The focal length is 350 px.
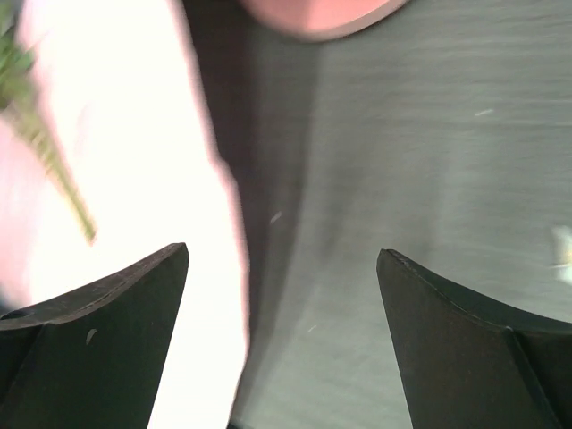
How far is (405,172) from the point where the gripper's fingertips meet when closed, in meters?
0.151

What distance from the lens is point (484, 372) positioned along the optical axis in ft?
0.231

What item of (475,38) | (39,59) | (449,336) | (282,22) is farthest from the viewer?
(39,59)

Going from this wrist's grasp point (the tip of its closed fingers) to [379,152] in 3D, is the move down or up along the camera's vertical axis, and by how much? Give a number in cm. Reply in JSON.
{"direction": "up", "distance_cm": 6.5}

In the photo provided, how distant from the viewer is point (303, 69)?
297mm

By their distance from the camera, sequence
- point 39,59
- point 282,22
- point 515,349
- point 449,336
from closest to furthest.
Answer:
point 515,349
point 449,336
point 282,22
point 39,59

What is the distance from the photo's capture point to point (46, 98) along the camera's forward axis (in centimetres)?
45.1

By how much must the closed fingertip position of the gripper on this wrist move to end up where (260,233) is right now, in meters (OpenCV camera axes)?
(-0.021, -0.001, 0.162)

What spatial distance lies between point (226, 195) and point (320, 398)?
0.633ft

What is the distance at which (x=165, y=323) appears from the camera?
0.127 m

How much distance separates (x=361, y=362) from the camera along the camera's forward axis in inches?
10.68

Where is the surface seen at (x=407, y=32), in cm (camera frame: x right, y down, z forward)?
(9.1, -13.6, 26.1)

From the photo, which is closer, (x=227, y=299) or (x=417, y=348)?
(x=417, y=348)

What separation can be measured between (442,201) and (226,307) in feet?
0.649

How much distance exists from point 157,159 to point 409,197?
0.829 ft

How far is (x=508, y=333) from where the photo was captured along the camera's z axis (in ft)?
0.207

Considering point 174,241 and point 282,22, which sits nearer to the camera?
point 282,22

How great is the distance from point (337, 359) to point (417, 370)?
0.612 ft

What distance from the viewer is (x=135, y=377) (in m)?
0.102

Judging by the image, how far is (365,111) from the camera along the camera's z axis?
27.4 centimetres

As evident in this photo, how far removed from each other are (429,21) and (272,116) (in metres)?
0.141

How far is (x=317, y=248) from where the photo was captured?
28.8cm

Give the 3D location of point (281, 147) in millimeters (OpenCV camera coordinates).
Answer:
(-5, -57, 304)

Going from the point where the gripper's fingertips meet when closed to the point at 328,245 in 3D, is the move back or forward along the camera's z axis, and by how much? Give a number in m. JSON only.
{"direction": "forward", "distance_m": 0.135}

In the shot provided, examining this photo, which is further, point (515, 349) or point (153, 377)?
point (153, 377)

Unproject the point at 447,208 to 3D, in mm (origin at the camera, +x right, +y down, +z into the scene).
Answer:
(113, -4, 247)

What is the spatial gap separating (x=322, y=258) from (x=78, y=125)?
13.61 inches
